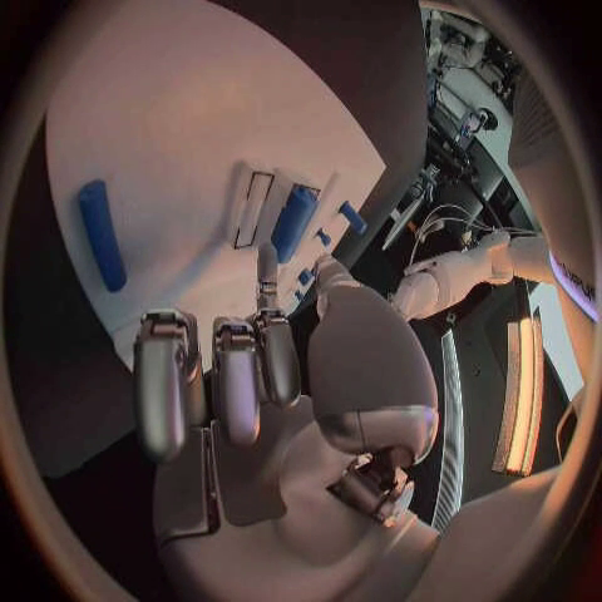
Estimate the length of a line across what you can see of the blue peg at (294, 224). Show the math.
Real size ≈ 2.5 cm
Opposite edges: (279, 217), (305, 230)
Size in pixels = sqrt((305 - 279)^2 + (230 - 217)^2) = 29 px
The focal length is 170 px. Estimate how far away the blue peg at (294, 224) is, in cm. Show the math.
Distance from the camera = focal length * real size / size in pixels = 170 * 2.5 / 29 = 14.7 cm
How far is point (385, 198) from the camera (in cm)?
39.5
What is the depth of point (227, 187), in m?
0.101
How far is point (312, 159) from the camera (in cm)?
13.6
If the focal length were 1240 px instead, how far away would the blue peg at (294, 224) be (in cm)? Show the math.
Distance from the camera = focal length * real size / size in pixels = 1240 * 2.5 / 29 = 106.9 cm
